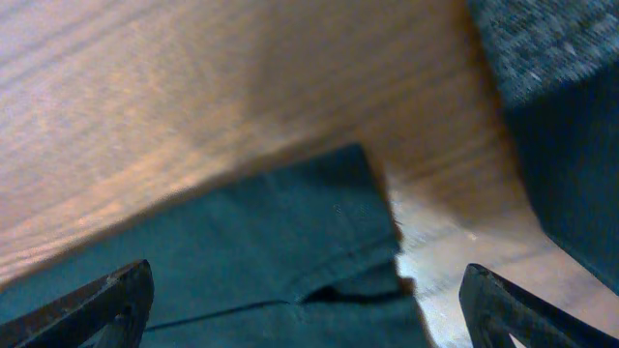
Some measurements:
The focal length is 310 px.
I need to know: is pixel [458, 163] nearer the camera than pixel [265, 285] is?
yes
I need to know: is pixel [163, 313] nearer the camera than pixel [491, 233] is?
no
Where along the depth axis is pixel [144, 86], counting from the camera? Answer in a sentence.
It's 140 mm away.
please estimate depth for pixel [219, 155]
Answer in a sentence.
The depth is 136 mm.
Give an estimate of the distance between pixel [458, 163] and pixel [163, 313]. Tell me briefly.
154 mm
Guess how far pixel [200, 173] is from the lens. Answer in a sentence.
That's 140 mm.
